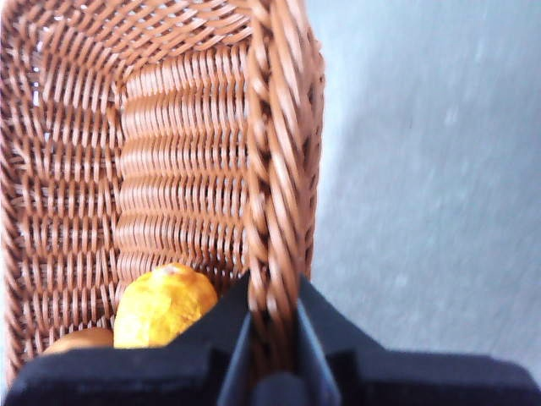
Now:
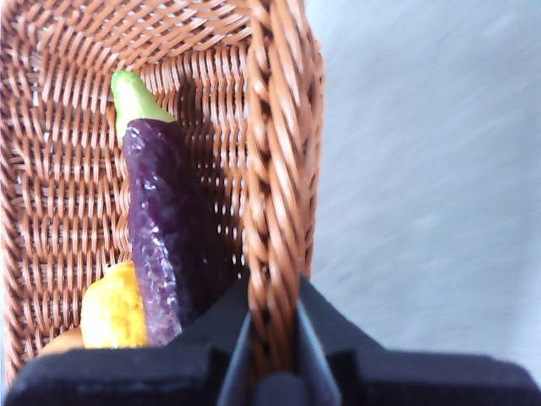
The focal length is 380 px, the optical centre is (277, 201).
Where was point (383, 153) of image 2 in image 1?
[367, 220]
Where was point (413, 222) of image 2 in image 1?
[394, 281]
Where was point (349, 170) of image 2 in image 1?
[339, 234]
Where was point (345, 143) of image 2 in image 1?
[335, 210]
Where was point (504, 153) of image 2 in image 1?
[469, 222]
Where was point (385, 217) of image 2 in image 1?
[369, 276]
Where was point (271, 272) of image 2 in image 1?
moved
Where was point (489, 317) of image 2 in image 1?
hidden
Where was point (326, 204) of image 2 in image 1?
[319, 263]
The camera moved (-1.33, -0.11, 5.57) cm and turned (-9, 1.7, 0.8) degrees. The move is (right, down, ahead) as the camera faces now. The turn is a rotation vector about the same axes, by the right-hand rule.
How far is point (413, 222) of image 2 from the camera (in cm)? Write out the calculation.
In image 1: (394, 281)
Lens distortion: small
Without the rotation = (394, 281) rotated by (9, -1.7, -0.8) degrees = (380, 218)
Disparity in x = 380 - 413 = -33 px
Pixels from centre = 380 - 277 = 103 px
Depth = (focal length · move right - pixels from centre · move ahead) / disparity = (380 · (-1.33) - 103 · 5.57) / (-33) = (-505.4 - 573.71) / (-33) = -1079.11 / (-33) = 32.7 cm
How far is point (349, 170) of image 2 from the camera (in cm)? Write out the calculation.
In image 1: (339, 234)
Lens distortion: small
Without the rotation = (339, 234) rotated by (9, -1.7, -0.8) degrees = (327, 173)
Disparity in x = 327 - 349 = -22 px
Pixels from centre = 327 - 277 = 50 px
Depth = (focal length · move right - pixels from centre · move ahead) / disparity = (380 · (-1.33) - 50 · 5.57) / (-22) = (-505.4 - 278.5) / (-22) = -783.9 / (-22) = 35.6 cm
